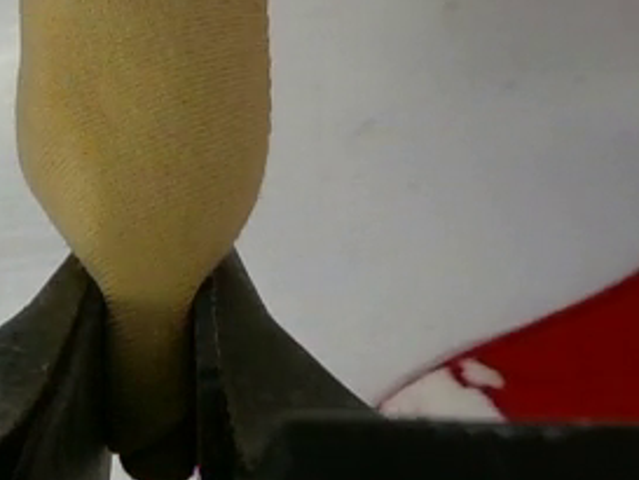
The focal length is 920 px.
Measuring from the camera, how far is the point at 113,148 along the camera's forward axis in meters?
0.113

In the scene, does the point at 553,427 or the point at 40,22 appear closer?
the point at 553,427

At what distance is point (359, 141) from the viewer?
29.8 centimetres

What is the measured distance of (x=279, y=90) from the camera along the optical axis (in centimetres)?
29.7

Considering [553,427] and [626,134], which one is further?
[626,134]

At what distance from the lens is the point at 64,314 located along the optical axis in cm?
10.4

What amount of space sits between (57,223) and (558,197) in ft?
0.682

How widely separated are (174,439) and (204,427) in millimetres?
49

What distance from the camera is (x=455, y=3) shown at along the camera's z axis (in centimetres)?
28.7

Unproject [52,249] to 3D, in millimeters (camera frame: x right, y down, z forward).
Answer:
(-93, 3, 315)

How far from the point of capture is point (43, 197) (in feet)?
0.390

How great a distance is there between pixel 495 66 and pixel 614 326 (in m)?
0.086

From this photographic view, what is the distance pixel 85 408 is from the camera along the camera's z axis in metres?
0.097

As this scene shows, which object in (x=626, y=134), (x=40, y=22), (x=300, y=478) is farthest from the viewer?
(x=626, y=134)

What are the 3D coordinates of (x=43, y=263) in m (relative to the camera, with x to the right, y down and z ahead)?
(-0.097, 0.008, 0.316)

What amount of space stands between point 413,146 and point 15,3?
0.466 feet

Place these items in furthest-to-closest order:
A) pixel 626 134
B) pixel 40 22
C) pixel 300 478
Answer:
pixel 626 134, pixel 40 22, pixel 300 478

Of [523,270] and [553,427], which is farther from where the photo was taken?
[523,270]

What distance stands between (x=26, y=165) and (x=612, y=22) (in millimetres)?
215

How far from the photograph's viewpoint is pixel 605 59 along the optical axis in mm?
287

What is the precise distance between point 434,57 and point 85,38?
19.4 centimetres

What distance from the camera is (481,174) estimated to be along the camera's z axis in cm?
29.7

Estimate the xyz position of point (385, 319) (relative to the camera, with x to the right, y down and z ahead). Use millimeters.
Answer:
(20, 25, 309)
